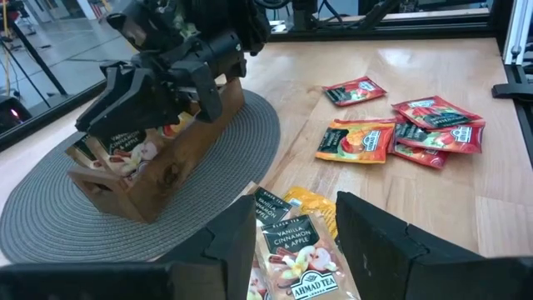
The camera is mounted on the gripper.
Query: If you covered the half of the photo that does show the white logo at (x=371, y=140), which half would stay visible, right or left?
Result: Left
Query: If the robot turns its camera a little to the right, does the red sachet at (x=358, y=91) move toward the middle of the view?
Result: Yes
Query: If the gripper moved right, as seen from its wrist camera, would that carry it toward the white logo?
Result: Yes
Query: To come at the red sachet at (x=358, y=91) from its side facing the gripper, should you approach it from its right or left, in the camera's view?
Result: Left
